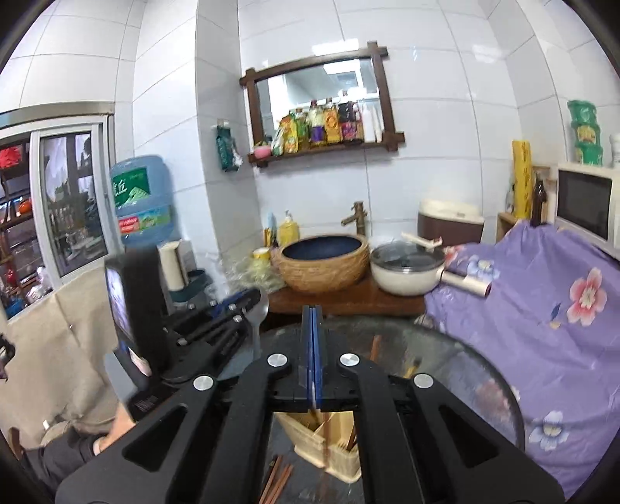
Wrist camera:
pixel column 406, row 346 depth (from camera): 55.6 centimeters
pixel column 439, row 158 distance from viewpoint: 95.2 centimeters
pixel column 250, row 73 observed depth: 100.3 centimeters
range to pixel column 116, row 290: 11.5 centimeters
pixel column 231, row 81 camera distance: 97.2 centimeters
